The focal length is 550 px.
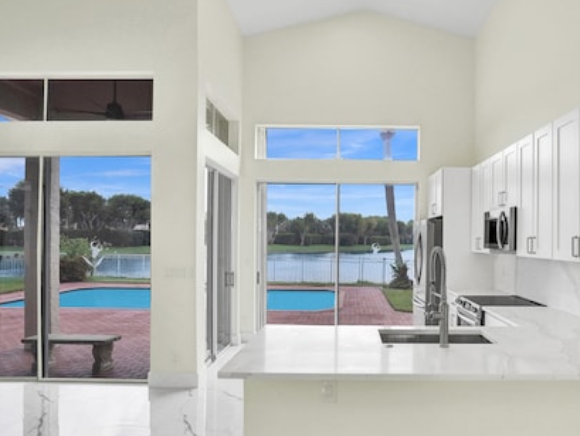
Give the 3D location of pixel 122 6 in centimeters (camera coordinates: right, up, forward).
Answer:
(-150, 191, 526)

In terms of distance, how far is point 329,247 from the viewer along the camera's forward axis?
7.00 m

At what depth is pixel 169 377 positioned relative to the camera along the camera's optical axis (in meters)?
4.99

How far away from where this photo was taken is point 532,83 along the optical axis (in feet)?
15.0

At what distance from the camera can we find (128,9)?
206 inches

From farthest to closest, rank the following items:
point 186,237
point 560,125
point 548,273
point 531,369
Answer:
point 186,237, point 548,273, point 560,125, point 531,369

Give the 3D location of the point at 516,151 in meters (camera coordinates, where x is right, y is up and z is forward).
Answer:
(1.74, 0.51, 4.05)

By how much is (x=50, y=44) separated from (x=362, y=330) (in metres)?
4.11

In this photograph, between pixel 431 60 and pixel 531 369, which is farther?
pixel 431 60

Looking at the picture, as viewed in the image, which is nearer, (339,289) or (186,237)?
(186,237)

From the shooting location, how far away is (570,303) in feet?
11.9

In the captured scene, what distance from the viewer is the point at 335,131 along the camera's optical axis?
23.1ft

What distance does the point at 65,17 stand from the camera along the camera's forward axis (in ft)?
17.5

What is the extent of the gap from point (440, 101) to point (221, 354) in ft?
13.5

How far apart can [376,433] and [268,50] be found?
569 cm

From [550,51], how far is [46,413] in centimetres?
484

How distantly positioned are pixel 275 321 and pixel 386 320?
4.82 ft

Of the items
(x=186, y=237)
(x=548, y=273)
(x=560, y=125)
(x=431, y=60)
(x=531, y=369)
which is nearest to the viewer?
(x=531, y=369)

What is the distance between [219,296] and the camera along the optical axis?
21.3 feet

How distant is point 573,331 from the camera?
289 cm

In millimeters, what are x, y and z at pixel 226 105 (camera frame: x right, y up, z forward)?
(-711, 1275, 6431)

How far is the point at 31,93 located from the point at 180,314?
8.21ft

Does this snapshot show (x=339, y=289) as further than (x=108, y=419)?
Yes
